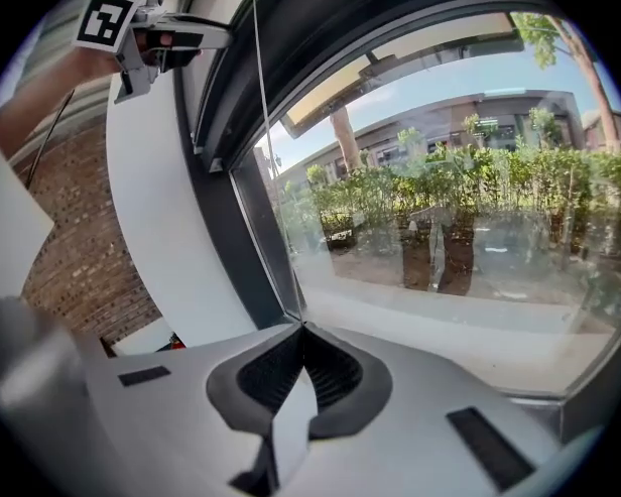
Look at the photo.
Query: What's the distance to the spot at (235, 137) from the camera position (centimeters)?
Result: ~26.2 cm
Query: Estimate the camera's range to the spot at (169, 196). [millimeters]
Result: ~334 mm
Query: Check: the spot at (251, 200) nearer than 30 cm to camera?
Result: No
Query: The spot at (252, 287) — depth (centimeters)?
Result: ~49.8 cm
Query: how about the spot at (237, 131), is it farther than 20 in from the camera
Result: No
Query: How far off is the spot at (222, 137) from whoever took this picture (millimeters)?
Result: ~231 mm
